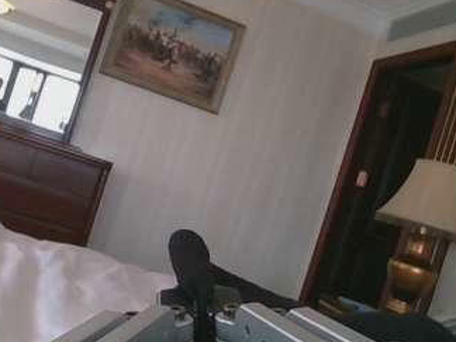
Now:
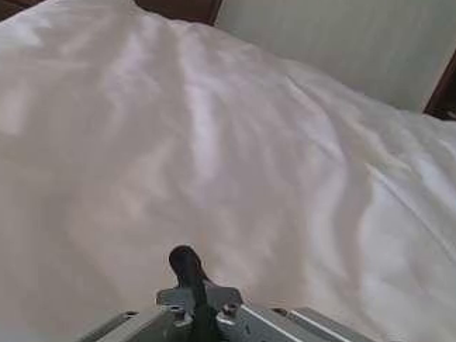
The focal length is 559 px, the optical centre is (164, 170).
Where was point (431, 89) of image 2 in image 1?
[303, 275]
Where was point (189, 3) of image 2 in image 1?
[66, 207]
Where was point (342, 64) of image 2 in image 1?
[219, 255]
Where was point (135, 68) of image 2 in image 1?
out of view
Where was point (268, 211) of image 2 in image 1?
out of view
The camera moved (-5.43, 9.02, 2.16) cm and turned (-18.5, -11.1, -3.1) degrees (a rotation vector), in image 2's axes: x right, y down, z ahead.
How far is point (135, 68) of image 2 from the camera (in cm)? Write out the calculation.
Same point in image 1: out of view, so can't triangulate
Estimated depth: about 68.7 cm
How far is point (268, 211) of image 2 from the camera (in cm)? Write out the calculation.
Same point in image 1: out of view, so can't triangulate
Estimated depth: about 44.3 cm
